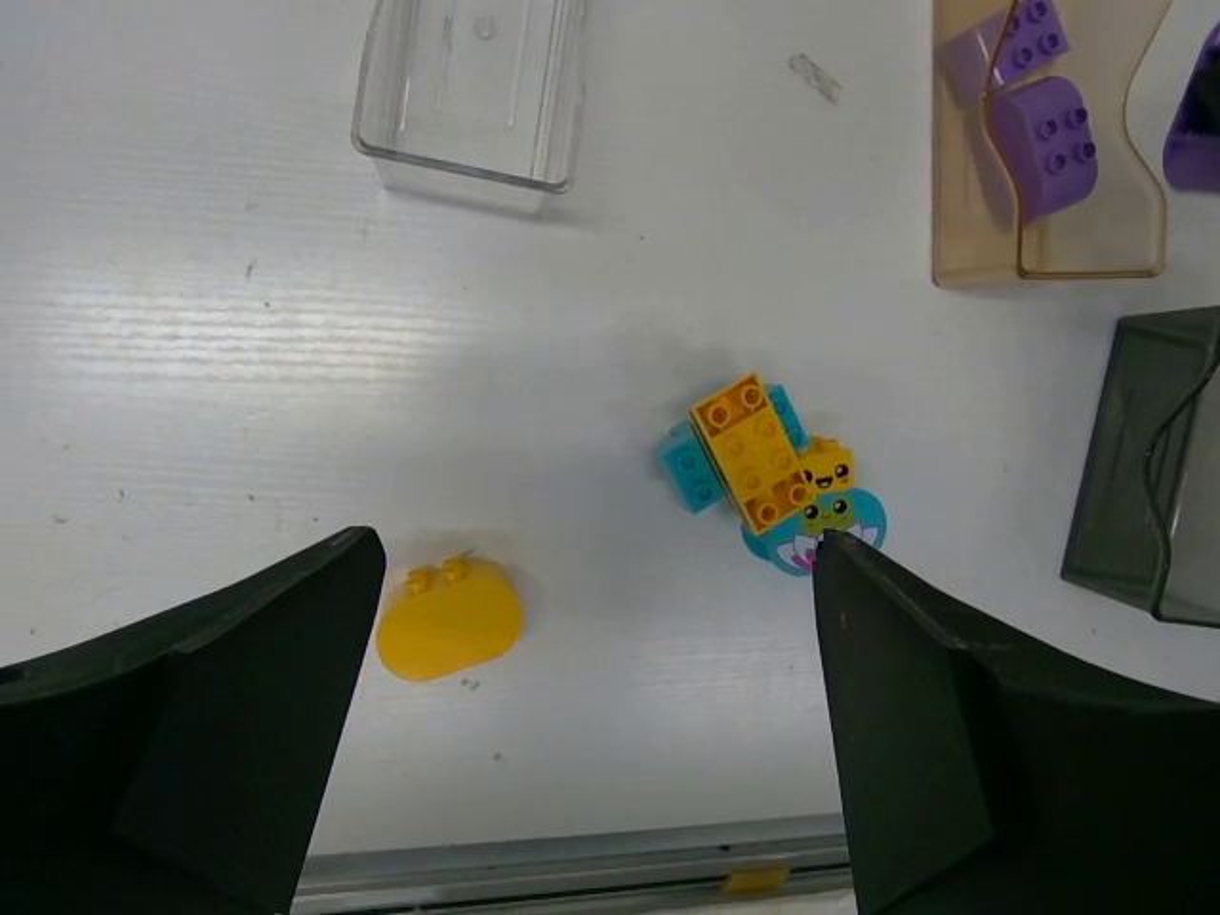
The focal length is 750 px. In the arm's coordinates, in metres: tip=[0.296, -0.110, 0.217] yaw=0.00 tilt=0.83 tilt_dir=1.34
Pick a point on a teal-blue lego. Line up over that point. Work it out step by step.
Teal-blue lego: pixel (683, 458)
Where the gripper would land: (493, 466)
Offset right in the image ≈ 0.079 m
Offset up in the image ≈ 0.006 m
Image right, in the arm's axes = (cos(yaw), sin(yaw)) = (cos(0.00), sin(0.00)) = (1.000, 0.000)
Image up, in the arm's axes = (-sin(yaw), cos(yaw)) = (0.000, 1.000)
Move = offset right · image right + offset up · image up = 0.079 · (1.000, 0.000) + 0.006 · (0.000, 1.000) = (0.079, 0.006) m
Goal = tip + move = (0.296, -0.110) + (0.079, 0.006) = (0.375, -0.104) m
Length of the move = √(0.079² + 0.006²) = 0.079 m
Lined up before the move (within 0.02 m)? 0.079 ≥ 0.02, so no
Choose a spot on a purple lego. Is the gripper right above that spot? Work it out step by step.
Purple lego: pixel (1039, 119)
Where the gripper would land: (493, 466)
Offset right in the image ≈ 0.255 m
Offset up in the image ≈ 0.167 m
Image right, in the arm's axes = (cos(yaw), sin(yaw)) = (cos(0.00), sin(0.00)) = (1.000, 0.000)
Image up, in the arm's axes = (-sin(yaw), cos(yaw)) = (0.000, 1.000)
Move = offset right · image right + offset up · image up = 0.255 · (1.000, 0.000) + 0.167 · (0.000, 1.000) = (0.255, 0.167) m
Goal = tip + move = (0.296, -0.110) + (0.255, 0.167) = (0.551, 0.057) m
Length of the move = √(0.255² + 0.167²) = 0.305 m
Lined up (within 0.02 m)? 0.305 ≥ 0.02, so no
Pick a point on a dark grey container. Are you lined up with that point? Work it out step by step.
Dark grey container: pixel (1146, 525)
Where the gripper would land: (493, 466)
Offset right in the image ≈ 0.331 m
Offset up in the image ≈ -0.031 m
Image right, in the arm's axes = (cos(yaw), sin(yaw)) = (cos(0.00), sin(0.00)) = (1.000, 0.000)
Image up, in the arm's axes = (-sin(yaw), cos(yaw)) = (0.000, 1.000)
Move = offset right · image right + offset up · image up = 0.331 · (1.000, 0.000) + (-0.031) · (0.000, 1.000) = (0.331, -0.031) m
Goal = tip + move = (0.296, -0.110) + (0.331, -0.031) = (0.627, -0.141) m
Length of the move = √(0.331² + (-0.031)²) = 0.332 m
Lined up (within 0.02 m)? 0.332 ≥ 0.02, so no
